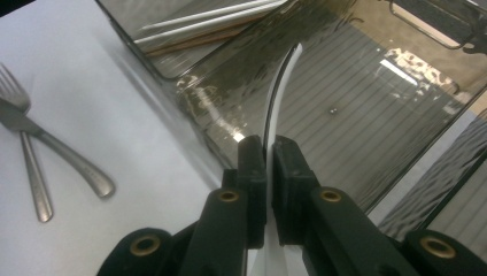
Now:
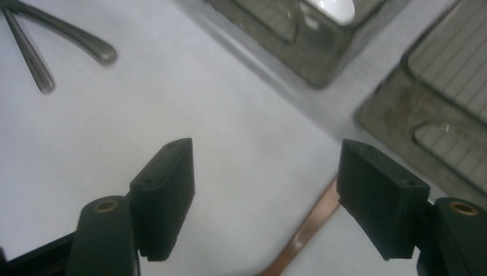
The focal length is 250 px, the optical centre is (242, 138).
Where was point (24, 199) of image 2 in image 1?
out of view
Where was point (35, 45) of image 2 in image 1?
[43, 170]
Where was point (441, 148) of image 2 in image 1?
out of view
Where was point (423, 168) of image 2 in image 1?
out of view
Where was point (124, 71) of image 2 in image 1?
[119, 208]
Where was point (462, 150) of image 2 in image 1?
out of view
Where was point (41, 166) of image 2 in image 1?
out of view
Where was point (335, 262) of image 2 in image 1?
out of view
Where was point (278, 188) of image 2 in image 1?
out of view
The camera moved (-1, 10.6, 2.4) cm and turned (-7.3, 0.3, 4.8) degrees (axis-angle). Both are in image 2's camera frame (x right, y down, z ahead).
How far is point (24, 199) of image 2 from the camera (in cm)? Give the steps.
In image 1: out of view, so can't triangulate
Estimated depth ≈ 19.7 cm
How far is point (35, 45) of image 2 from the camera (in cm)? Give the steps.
In image 1: (43, 170)
Lens distortion: small
Corrected for the turn = (43, 170) rotated by (7.3, -0.3, -4.8) degrees = (45, 154)
Parallax in y = 154 − 45 = 109 px
Pixels from centre = 154 − 138 = 16 px
Depth = (focal length × move down − pixels from centre × move ahead) ÷ parallax = (250 × 10.6 − 16 × 2.4) ÷ 109 = (2650 − 38.4) ÷ 109 = 2611.6 ÷ 109 = 24.0 cm
